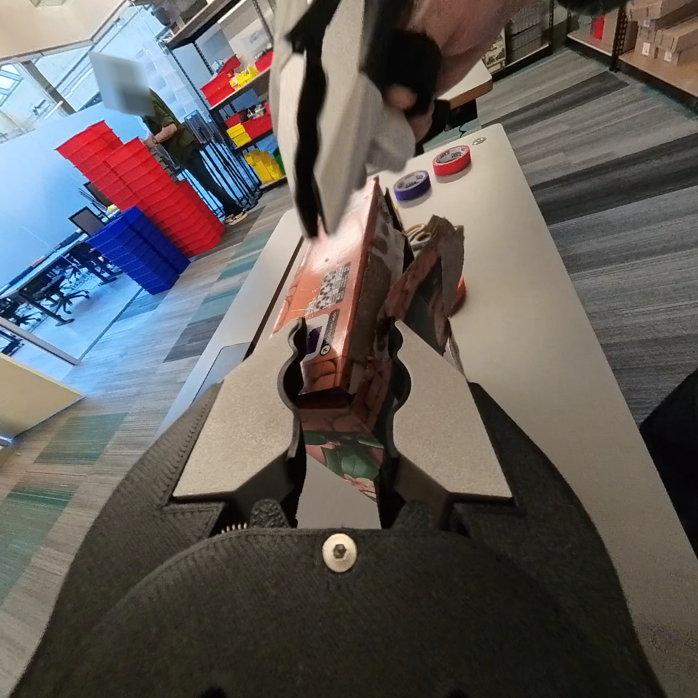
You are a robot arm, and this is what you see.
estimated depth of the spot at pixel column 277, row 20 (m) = 0.16
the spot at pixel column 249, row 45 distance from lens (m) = 3.60
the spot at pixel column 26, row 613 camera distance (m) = 1.44
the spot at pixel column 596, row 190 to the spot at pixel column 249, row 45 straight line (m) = 4.35
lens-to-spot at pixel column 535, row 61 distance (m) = 3.10
